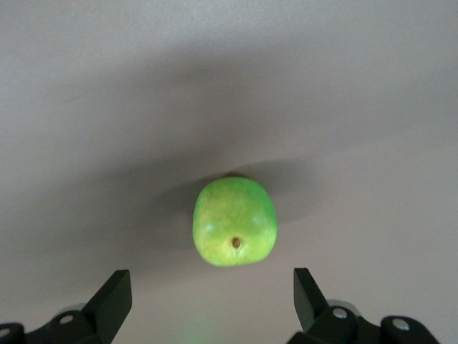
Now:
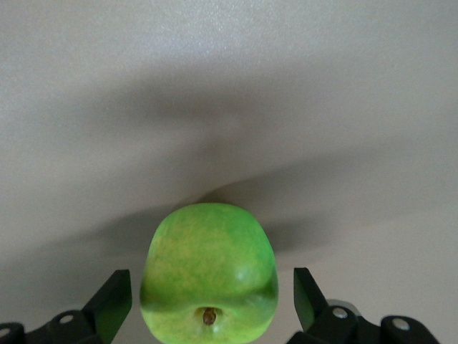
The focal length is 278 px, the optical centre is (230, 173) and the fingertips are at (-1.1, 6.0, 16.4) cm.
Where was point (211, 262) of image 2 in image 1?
[239, 210]
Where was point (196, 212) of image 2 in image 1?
[226, 182]
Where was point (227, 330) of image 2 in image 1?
[246, 251]
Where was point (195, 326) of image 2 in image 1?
[228, 249]
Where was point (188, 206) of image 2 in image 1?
[220, 178]
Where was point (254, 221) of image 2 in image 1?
[262, 189]
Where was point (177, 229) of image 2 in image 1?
[217, 192]
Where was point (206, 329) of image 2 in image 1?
[234, 251]
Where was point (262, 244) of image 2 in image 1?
[268, 201]
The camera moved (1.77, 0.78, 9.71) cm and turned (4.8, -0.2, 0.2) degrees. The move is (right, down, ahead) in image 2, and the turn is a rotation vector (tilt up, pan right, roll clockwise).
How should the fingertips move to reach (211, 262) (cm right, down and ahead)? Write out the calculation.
In image 1: (239, 210)
Lens distortion: small
With the camera's turn undone = (239, 210) rotated by (-4.8, 0.2, -0.2) degrees = (240, 234)
Parallax in x = 240 - 211 = 29 px
Pixels from centre = 240 - 230 = 10 px
Depth = (focal length * move right - pixels from centre * move ahead) / parallax = (278 * 1.77 - 10 * 9.71) / 29 = (492.06 - 97.1) / 29 = 394.96 / 29 = 13.6 cm
Right of the camera = (x - centre x) * depth / focal length = (211 - 230) * 13.6 / 278 = -0.9 cm
Down from the camera = (y - centre y) * depth / focal length = (262 - 173) * 13.6 / 278 = 4.4 cm
Offset = (right, down, depth) - fingertips = (-0.9, 4.4, 13.6) - (-1.1, 6.0, 16.4) = (0.2, -1.6, -2.8) cm
Between the fingers? no
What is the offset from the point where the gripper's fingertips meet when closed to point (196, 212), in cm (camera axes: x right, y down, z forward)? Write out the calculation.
In image 1: (226, 182)
Lens distortion: small
With the camera's turn undone = (226, 182) rotated by (-4.8, 0.2, -0.2) degrees = (227, 205)
Parallax in x = 227 - 196 = 31 px
Pixels from centre = 227 - 230 = -3 px
Depth = (focal length * move right - pixels from centre * move ahead) / parallax = (278 * 1.77 - (-3) * 9.71) / 31 = (492.06 - (-29.13)) / 31 = 521.19 / 31 = 16.8 cm
Right of the camera = (x - centre x) * depth / focal length = (196 - 230) * 16.8 / 278 = -2.1 cm
Down from the camera = (y - centre y) * depth / focal length = (212 - 173) * 16.8 / 278 = 2.4 cm
Offset = (right, down, depth) - fingertips = (-2.1, 2.4, 16.8) - (-1.1, 6.0, 16.4) = (-1.0, -3.6, 0.4) cm
Between the fingers? no
